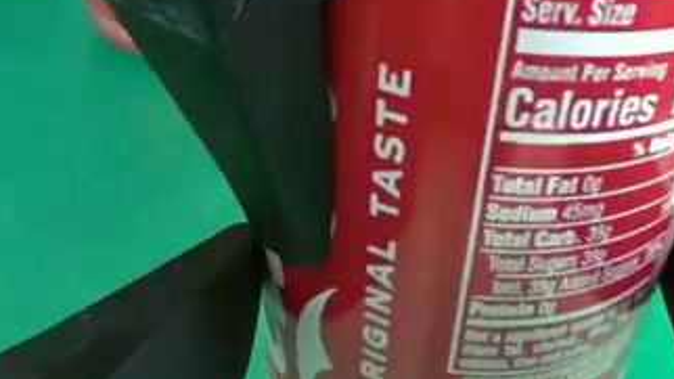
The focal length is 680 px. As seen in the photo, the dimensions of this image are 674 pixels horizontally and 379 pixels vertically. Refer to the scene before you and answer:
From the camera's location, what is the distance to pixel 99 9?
242mm

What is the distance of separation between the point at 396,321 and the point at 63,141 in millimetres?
182

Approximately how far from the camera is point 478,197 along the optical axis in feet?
0.221

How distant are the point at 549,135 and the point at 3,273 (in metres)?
0.183

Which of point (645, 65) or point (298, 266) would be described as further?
point (298, 266)

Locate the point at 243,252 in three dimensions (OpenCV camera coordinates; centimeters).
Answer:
(-1.3, 0.9, 9.8)

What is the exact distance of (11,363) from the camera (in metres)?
0.068

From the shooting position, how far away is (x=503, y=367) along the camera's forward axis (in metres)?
0.083

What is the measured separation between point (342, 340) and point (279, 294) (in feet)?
0.038

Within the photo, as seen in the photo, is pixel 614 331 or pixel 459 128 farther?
pixel 614 331

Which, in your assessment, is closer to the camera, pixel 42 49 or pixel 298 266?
pixel 298 266

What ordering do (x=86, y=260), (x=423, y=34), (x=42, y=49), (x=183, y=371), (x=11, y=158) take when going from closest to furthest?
(x=423, y=34), (x=183, y=371), (x=86, y=260), (x=11, y=158), (x=42, y=49)

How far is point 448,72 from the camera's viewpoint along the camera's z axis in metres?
0.060

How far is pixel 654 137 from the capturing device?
0.222 feet

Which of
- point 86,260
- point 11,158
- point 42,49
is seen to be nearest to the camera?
point 86,260

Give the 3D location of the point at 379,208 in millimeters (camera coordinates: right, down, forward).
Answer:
(5, 2, 72)

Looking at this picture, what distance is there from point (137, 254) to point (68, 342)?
0.142m

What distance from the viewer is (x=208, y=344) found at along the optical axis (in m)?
0.086

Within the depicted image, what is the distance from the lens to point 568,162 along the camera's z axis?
0.066 meters

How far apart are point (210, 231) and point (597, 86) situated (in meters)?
0.167

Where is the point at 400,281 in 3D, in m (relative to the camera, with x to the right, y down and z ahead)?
(0.007, 0.010, 0.077)

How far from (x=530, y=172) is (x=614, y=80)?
0.012 meters

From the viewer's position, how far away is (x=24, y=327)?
0.641ft
